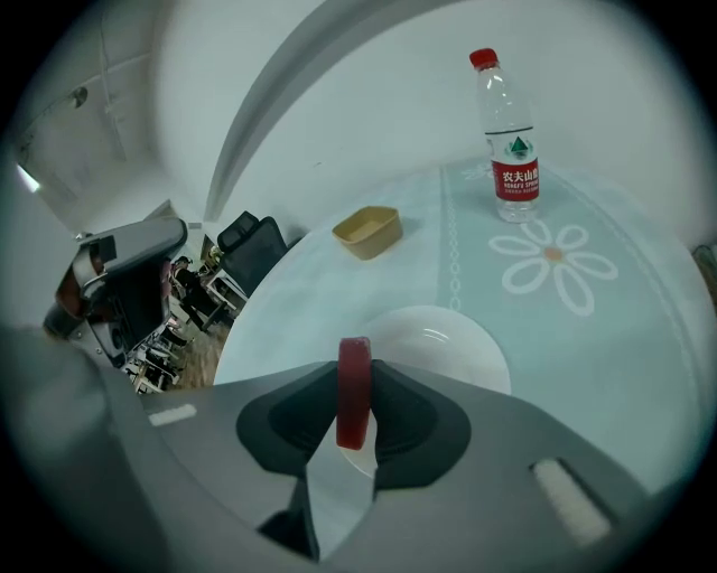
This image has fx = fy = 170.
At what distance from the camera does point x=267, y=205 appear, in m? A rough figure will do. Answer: Approximately 1.26 meters.
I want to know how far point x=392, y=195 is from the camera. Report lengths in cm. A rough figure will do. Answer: Approximately 52 centimeters.
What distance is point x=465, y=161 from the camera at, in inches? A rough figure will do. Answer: Approximately 19 inches.
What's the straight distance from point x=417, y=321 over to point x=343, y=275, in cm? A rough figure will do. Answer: Approximately 18 centimeters.
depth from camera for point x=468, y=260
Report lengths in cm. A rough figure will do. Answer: Approximately 20 centimeters.
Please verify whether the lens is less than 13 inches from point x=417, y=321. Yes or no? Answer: Yes.
